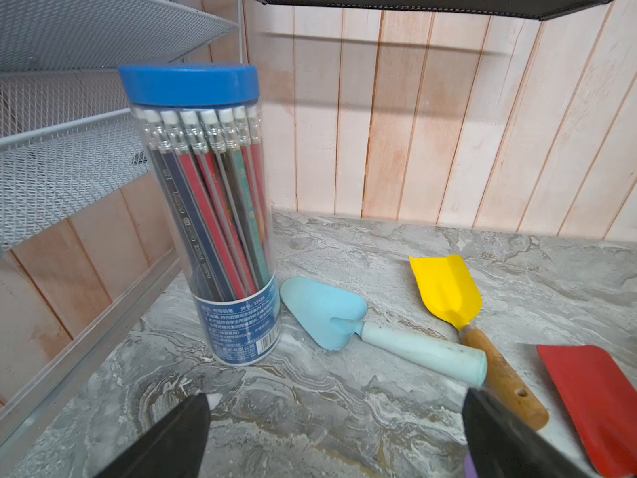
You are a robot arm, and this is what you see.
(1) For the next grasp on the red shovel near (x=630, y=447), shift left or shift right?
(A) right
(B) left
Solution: A
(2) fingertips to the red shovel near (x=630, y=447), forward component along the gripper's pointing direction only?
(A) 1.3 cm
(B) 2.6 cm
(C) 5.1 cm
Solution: C
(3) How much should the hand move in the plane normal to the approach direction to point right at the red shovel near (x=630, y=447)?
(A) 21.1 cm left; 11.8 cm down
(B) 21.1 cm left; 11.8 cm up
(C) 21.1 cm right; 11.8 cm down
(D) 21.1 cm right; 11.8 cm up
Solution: C
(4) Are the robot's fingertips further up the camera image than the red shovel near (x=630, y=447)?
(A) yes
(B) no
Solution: A
